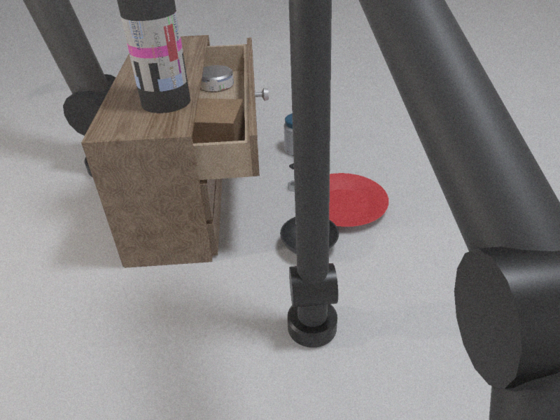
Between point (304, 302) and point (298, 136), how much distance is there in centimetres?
25.5

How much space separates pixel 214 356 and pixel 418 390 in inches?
12.44

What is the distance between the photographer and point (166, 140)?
2.444 ft

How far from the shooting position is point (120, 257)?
89.8 centimetres

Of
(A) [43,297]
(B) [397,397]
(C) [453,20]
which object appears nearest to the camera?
(C) [453,20]

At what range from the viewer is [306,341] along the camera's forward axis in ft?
2.437

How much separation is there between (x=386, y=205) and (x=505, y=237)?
801 mm

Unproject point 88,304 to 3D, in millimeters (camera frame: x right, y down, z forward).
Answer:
(-344, 170, 840)

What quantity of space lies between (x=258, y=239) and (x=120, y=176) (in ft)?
1.022

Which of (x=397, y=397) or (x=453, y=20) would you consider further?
(x=397, y=397)

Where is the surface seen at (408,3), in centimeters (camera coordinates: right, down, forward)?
(7.8, -12.6, 28.5)

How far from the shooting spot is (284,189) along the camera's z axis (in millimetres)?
1100

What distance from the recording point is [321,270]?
0.679 m

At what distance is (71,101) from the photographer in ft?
3.400

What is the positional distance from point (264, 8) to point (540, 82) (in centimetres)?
134.7

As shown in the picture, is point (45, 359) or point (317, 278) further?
point (45, 359)

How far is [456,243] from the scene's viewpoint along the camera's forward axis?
93.4 centimetres

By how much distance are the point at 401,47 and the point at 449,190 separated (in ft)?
0.311

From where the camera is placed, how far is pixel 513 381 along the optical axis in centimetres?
19.4

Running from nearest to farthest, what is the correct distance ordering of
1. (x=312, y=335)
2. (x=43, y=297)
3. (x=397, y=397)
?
1. (x=397, y=397)
2. (x=312, y=335)
3. (x=43, y=297)

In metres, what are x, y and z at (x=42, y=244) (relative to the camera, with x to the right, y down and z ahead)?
(-0.494, 0.072, 0.972)

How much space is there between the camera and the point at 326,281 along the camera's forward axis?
0.690 metres

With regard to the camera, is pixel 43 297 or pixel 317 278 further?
pixel 43 297
